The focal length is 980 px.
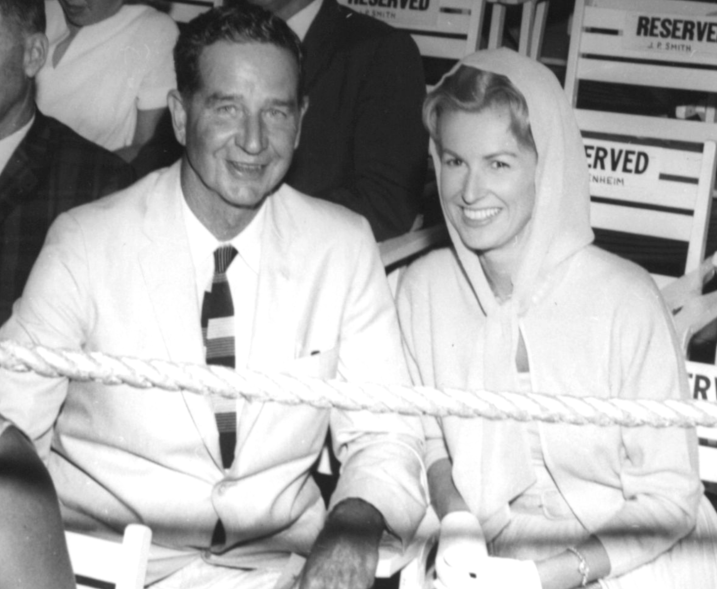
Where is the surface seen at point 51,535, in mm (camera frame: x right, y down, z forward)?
(-253, 199, 804)

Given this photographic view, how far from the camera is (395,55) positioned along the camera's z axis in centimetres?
196

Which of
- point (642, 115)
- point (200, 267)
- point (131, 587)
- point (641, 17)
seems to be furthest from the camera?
point (642, 115)

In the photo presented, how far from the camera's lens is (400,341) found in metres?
1.31

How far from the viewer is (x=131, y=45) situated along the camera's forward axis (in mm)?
2066

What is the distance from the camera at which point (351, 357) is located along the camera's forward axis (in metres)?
1.28

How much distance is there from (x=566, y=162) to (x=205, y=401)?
0.57 metres

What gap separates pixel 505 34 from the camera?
3.67m

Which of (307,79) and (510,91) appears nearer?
(510,91)

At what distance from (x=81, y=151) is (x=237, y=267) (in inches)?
19.6

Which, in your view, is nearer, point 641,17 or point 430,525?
point 430,525

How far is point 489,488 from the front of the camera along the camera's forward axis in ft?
4.18

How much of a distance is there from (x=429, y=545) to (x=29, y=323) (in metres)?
0.59

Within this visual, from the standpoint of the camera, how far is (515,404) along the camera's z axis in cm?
80

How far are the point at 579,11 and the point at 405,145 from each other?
93 centimetres

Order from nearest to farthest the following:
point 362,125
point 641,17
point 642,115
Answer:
point 362,125 → point 641,17 → point 642,115

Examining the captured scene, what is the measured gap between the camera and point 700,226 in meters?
2.03

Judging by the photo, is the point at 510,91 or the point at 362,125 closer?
the point at 510,91

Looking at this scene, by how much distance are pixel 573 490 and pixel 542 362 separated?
6.8 inches

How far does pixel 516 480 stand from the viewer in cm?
129

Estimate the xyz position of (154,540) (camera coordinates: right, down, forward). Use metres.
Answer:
(-0.25, 0.31, 1.21)

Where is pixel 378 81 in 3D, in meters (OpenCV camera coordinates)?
(0.04, -0.42, 1.93)

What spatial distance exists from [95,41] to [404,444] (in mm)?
1253
